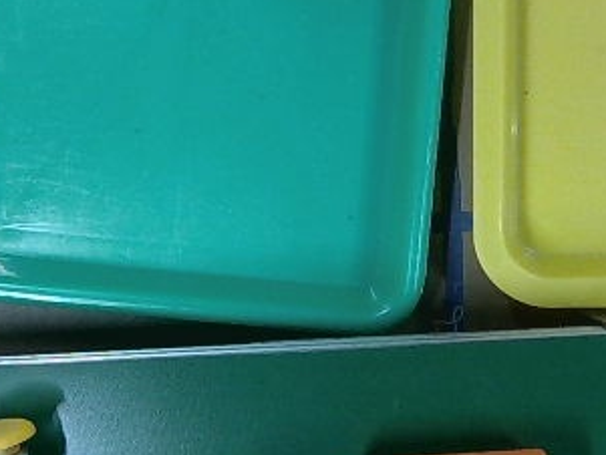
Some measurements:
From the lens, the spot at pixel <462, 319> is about 46.8 centimetres away.
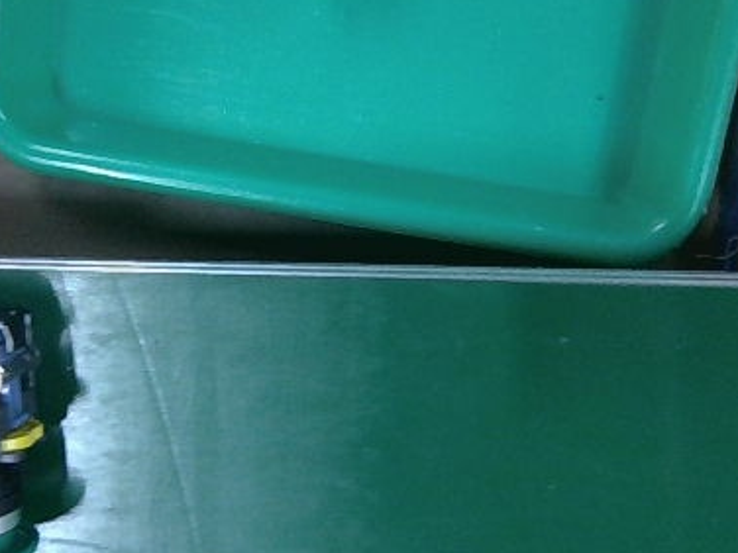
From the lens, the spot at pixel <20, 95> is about 31.9 centimetres away.
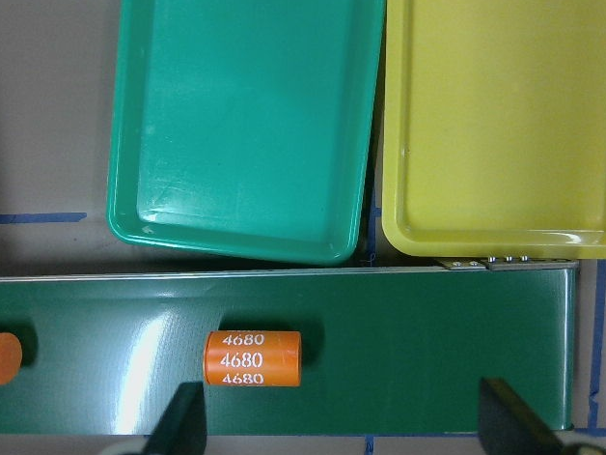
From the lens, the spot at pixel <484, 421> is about 14.0 centimetres away.
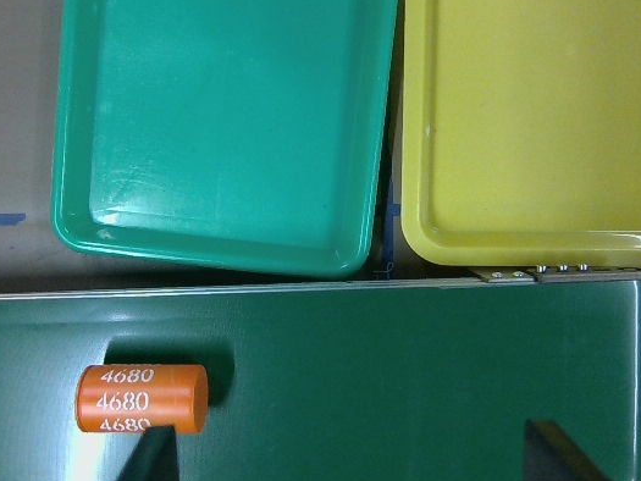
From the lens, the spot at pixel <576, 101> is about 44.9 centimetres away.
